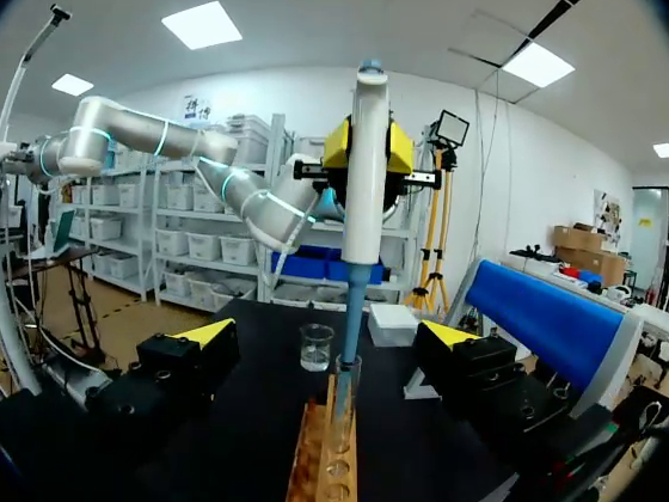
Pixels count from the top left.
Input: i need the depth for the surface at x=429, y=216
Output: 178.0 cm
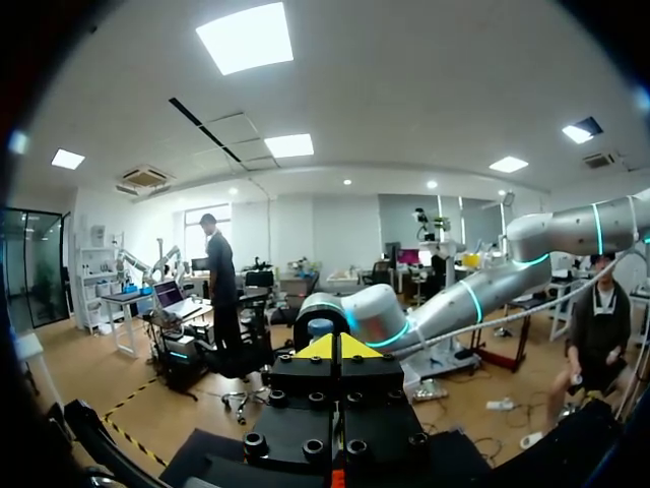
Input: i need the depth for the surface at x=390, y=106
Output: 179.9 cm
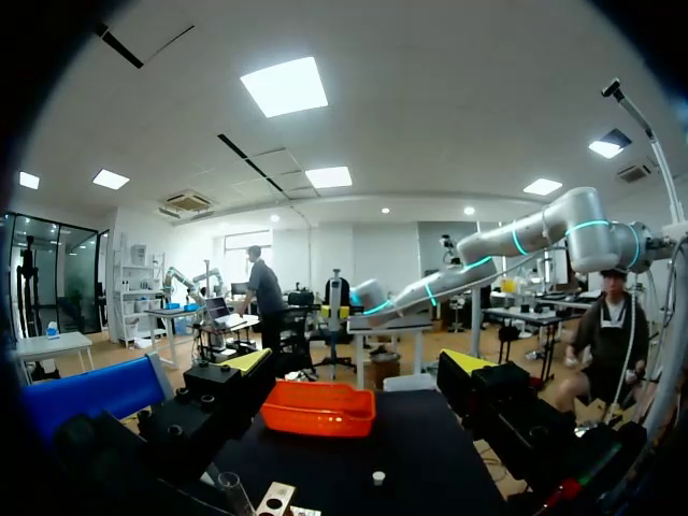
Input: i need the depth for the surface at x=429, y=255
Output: 538.4 cm
